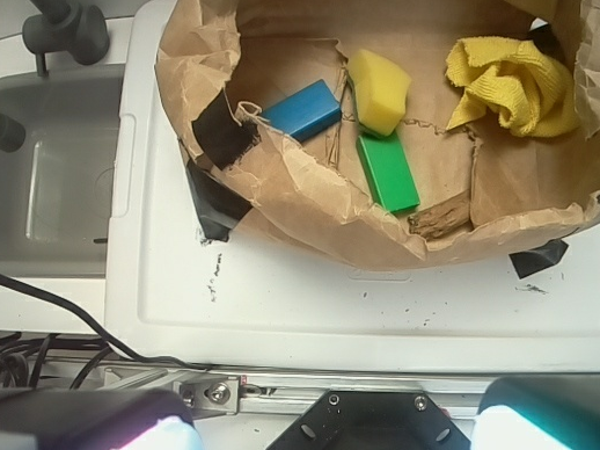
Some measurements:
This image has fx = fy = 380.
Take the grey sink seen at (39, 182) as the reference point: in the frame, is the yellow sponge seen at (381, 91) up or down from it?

Up.

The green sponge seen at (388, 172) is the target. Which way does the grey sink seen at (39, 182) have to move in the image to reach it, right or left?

Right.

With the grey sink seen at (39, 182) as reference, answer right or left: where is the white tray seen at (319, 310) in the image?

Right.

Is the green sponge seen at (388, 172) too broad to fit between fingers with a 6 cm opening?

No.

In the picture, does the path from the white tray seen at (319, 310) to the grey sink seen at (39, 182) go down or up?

Up.

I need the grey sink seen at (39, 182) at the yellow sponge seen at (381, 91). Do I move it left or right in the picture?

Right.

